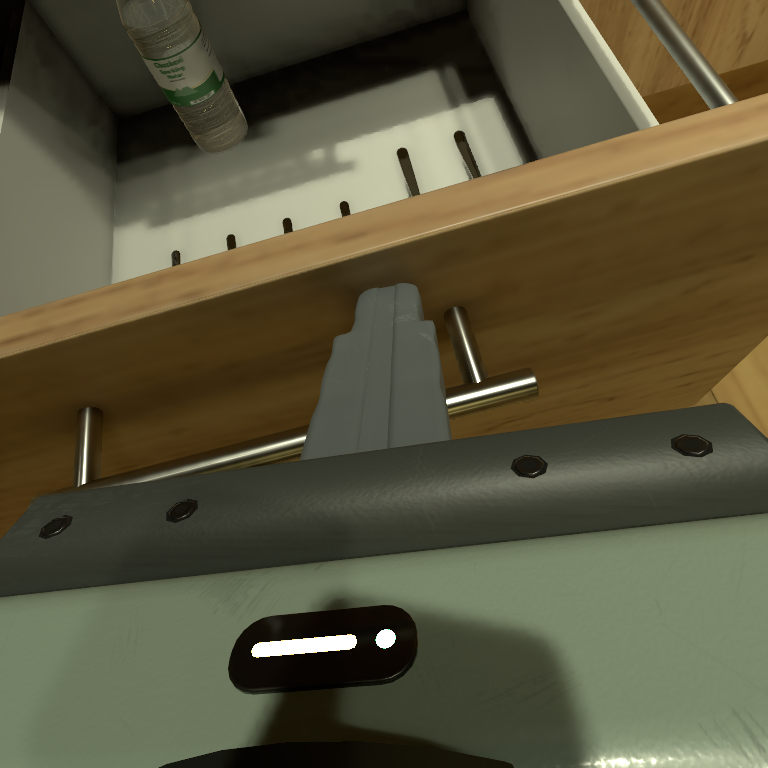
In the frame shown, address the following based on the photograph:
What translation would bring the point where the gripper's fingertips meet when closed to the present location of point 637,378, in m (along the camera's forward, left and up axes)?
(0.134, -0.156, -0.021)

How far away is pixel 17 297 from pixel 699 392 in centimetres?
51.8

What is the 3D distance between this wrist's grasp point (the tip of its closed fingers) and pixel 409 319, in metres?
0.04

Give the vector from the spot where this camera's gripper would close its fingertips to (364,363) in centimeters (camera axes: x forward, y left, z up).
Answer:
(-5.7, 0.8, -1.9)

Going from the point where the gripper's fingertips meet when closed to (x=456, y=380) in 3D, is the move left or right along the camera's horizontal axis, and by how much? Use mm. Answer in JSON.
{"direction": "right", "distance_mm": 35}

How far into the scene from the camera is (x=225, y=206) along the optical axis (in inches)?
21.04

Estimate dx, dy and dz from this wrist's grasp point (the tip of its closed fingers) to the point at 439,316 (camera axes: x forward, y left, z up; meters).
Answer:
(0.020, -0.019, 0.003)

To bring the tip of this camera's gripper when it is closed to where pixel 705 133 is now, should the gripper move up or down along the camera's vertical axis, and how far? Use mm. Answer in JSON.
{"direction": "up", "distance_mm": 53}

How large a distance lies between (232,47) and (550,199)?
1.906ft

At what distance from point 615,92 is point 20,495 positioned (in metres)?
0.43

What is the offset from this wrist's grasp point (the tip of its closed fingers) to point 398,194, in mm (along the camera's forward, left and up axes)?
(315, -11, 163)

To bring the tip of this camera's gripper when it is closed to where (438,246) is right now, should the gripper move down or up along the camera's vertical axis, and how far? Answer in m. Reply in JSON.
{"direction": "up", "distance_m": 0.021}

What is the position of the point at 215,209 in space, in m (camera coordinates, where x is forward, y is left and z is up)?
(0.535, 0.179, 0.185)

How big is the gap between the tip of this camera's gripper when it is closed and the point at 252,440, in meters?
0.07

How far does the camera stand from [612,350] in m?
0.27

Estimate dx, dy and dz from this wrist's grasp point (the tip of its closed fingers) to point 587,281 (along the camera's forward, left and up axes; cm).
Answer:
(1.9, -7.9, 1.7)

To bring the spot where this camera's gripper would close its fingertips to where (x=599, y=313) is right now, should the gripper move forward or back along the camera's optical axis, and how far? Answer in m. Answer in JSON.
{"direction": "forward", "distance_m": 0.046}

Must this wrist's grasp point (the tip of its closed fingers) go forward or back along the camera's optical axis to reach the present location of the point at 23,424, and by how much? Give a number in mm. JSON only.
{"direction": "forward", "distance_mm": 31}

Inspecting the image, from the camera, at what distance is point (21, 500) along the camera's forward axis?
29.2cm

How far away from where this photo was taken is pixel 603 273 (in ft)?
0.66
